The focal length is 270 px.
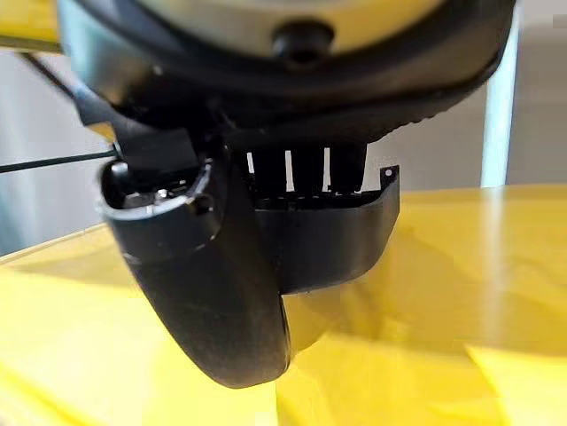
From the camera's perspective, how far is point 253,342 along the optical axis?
74 millimetres

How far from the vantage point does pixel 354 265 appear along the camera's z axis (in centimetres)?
9.1

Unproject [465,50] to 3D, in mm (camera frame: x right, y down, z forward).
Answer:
(31, -29, 45)

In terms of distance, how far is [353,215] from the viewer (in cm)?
8.6

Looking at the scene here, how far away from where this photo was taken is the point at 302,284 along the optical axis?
0.09 meters

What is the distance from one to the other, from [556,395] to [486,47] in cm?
15.1

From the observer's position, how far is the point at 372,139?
8.4 cm

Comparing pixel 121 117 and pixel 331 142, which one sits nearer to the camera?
pixel 121 117

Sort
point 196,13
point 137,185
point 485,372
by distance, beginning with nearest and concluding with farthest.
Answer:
point 196,13 < point 137,185 < point 485,372

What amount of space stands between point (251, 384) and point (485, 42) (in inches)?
4.04

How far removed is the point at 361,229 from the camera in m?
0.09

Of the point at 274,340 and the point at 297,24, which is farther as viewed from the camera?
the point at 274,340

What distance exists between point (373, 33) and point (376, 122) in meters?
0.02

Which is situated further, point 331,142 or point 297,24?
point 331,142

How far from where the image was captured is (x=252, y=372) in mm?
80

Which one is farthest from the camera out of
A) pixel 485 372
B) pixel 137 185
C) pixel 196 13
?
pixel 485 372

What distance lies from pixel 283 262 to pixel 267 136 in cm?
3.9

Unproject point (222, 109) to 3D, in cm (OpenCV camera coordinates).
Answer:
(-1.2, -2.3, 5.3)

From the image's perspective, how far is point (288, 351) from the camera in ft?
0.29

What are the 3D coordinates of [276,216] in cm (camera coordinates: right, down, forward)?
(-0.2, -0.1, 8.1)

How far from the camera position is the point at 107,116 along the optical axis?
0.183 ft

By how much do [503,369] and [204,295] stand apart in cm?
15.2
